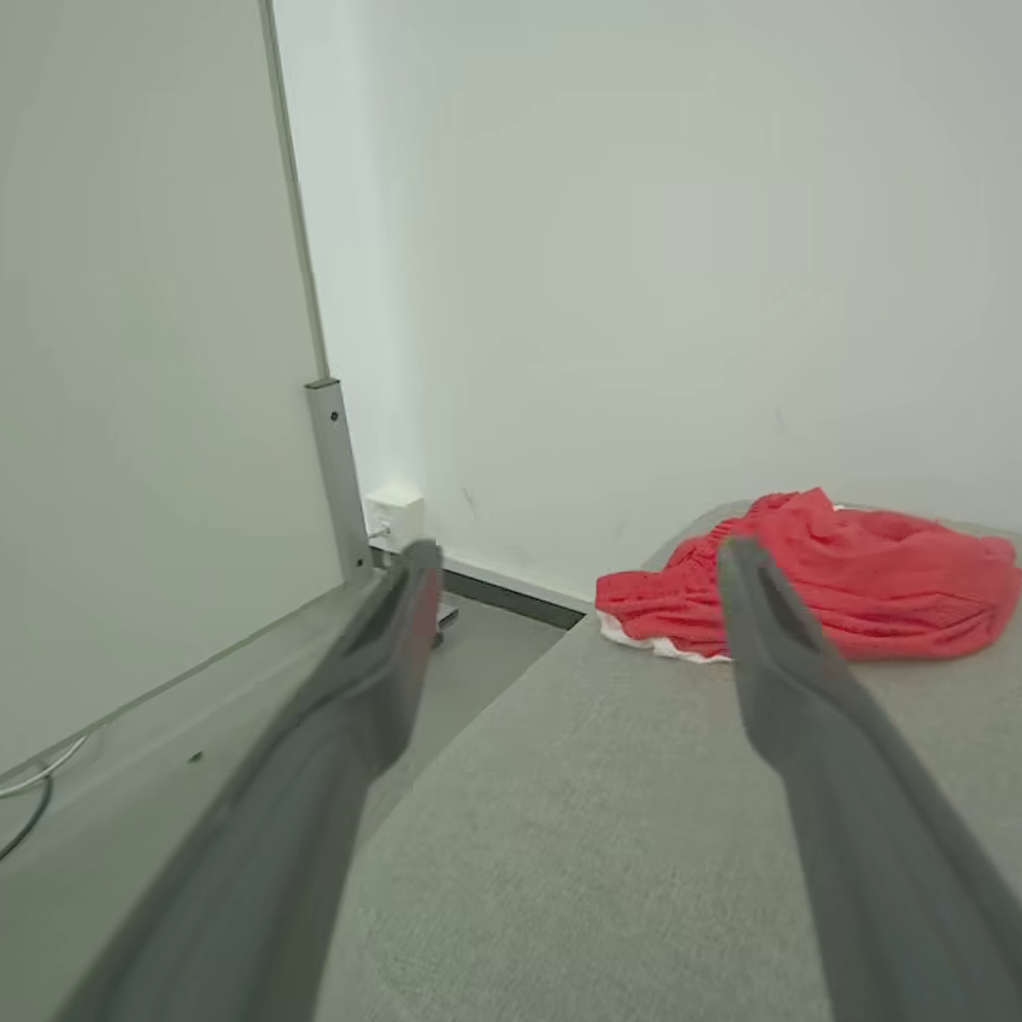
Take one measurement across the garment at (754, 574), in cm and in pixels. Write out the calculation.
Physical size ≈ 23.8 cm
Opposite edges: (609, 574), (1021, 574)
Apparent size = 1021 − 609 = 412 px
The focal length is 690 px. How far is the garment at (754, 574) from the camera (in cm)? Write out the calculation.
Depth = focal length × physical size ÷ apparent size = 690 × 23.8 ÷ 412 = 39.9 cm
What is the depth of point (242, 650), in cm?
93.1
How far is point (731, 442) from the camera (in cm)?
77.9
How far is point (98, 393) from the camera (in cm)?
69.5
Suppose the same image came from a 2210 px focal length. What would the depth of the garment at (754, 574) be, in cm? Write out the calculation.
Depth = focal length × physical size ÷ apparent size = 2210 × 23.8 ÷ 412 = 127.7 cm
